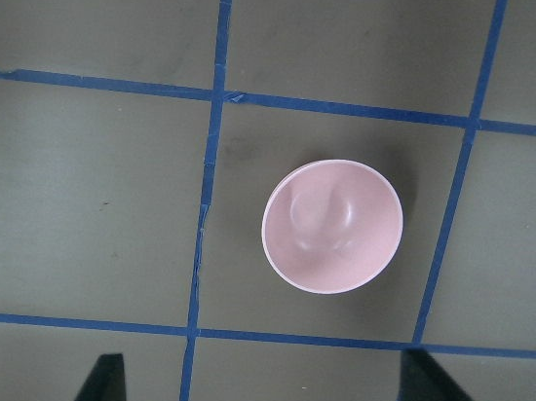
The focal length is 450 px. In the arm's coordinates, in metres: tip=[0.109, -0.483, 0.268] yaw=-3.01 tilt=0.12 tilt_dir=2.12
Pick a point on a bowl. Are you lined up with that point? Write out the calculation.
Bowl: pixel (333, 221)
Spot straight below the gripper: (226, 199)
Offset right in the image ≈ 0.101 m
Offset up in the image ≈ -0.023 m
Image right, in the arm's axes = (cos(yaw), sin(yaw)) = (cos(-3.01), sin(-3.01)) = (-0.991, -0.131)
Image up, in the arm's axes = (-sin(yaw), cos(yaw)) = (0.131, -0.991)
Move = offset right · image right + offset up · image up = 0.101 · (-0.991, -0.131) + (-0.023) · (0.131, -0.991) = (-0.103, 0.010) m
Goal = tip + move = (0.109, -0.483) + (-0.103, 0.010) = (0.006, -0.473) m
Distance to move = √((-0.103)² + 0.010²) = 0.103 m
Lined up (within 0.02 m)? 0.103 ≥ 0.02, so no
